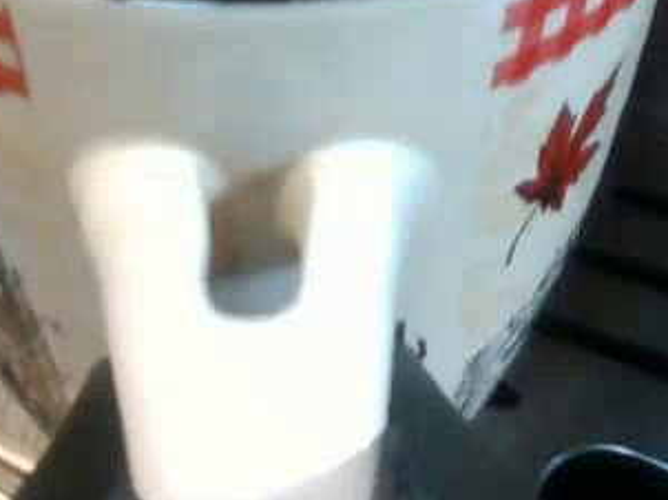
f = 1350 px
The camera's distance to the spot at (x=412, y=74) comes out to 107 millimeters.
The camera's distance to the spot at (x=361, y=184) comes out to 107 millimeters.
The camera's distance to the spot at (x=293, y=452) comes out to 88 millimeters.
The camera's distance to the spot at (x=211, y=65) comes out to 101 millimeters.
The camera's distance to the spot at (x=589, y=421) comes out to 196 millimeters.
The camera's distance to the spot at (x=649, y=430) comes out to 194 millimeters.
